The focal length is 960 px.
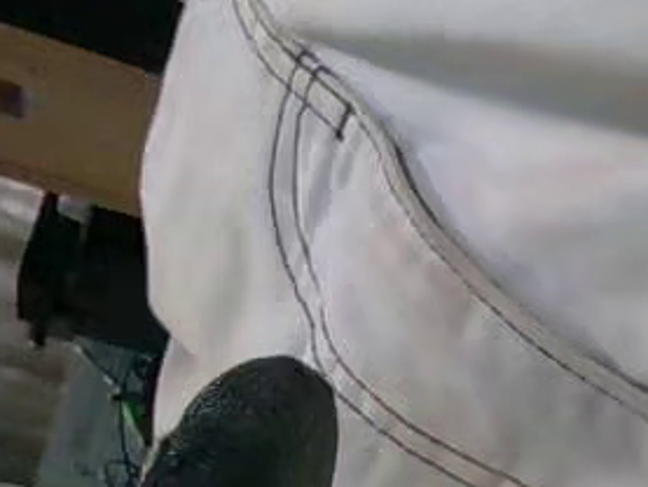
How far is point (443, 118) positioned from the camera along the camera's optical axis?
17.0 cm

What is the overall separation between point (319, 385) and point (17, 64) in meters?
0.699

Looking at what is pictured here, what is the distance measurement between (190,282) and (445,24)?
4.66 inches

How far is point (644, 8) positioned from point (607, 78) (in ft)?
0.047

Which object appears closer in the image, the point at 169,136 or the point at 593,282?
the point at 593,282

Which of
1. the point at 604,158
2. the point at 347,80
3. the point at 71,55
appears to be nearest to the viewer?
the point at 604,158

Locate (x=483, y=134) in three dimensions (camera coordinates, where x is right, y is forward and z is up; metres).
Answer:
(0.027, 0.160, 0.018)

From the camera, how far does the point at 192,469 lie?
0.076 m

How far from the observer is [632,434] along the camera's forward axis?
0.141 meters

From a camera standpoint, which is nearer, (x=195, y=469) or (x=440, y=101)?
(x=195, y=469)

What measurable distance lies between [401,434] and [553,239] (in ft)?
0.156

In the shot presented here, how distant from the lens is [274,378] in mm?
97

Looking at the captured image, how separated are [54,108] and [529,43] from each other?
69.6cm

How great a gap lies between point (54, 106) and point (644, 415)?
27.80 inches

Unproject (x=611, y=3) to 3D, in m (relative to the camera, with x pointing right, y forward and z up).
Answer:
(0.036, 0.120, 0.030)

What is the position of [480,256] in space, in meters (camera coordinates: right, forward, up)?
(0.026, 0.157, -0.002)

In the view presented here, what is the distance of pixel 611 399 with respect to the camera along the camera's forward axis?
0.143 m

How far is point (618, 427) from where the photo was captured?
14.3cm

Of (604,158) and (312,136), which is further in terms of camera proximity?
(312,136)

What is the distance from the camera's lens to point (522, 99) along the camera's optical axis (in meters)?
0.149

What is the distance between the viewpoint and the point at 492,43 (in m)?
0.146

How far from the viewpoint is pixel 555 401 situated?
0.149m

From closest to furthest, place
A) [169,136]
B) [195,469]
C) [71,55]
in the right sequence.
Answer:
[195,469] < [169,136] < [71,55]
